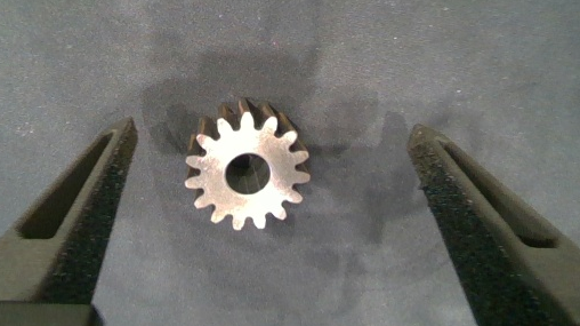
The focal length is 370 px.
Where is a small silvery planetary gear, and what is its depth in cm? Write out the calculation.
Pixel: (248, 153)
Edge pixels: (218, 119), (271, 213)
Apparent span = √((271 - 218)² + (213 - 119)²) = 108 px
Real span ≈ 3.8 cm
Distance = focal length × real span / apparent span = 370 × 3.8 / 108 = 13.0 cm
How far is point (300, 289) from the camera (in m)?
0.172
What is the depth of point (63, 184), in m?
0.091
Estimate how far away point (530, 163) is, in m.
0.159
